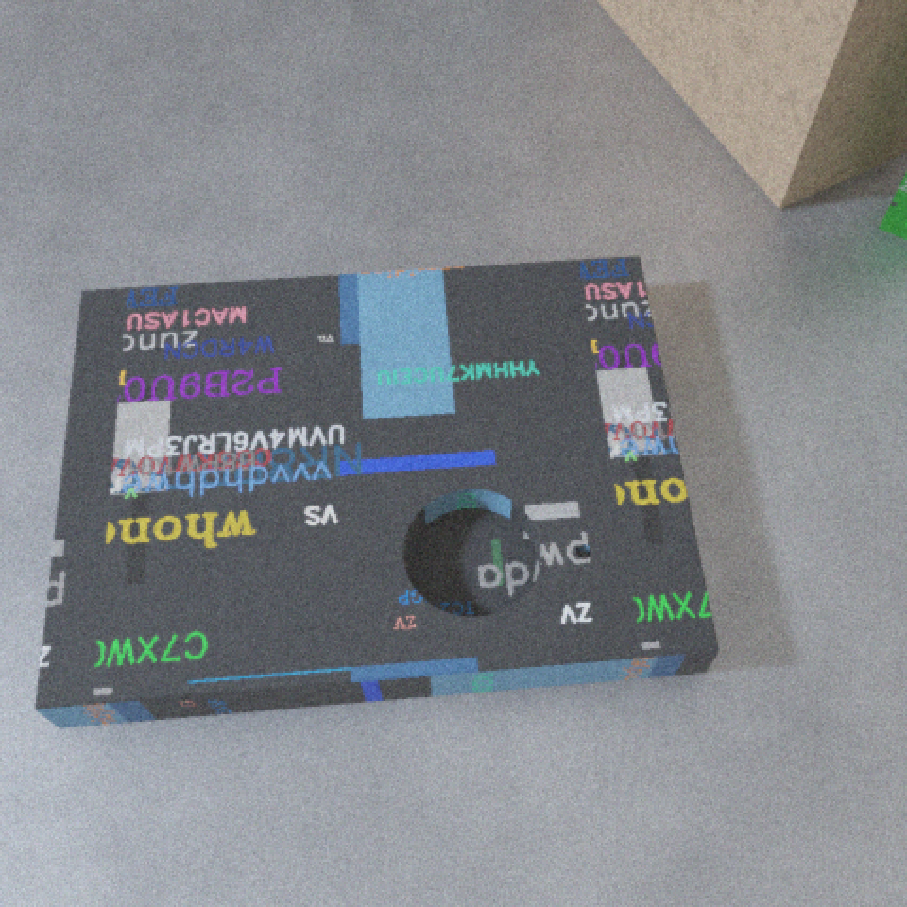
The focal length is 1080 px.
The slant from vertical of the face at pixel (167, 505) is 90 degrees.
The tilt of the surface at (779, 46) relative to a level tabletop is 90 degrees.
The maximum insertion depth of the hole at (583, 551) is 0.2 inches.
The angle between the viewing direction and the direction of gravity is 29 degrees.
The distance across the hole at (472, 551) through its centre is 1.4 inches.
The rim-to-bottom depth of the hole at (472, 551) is 0.4 inches.
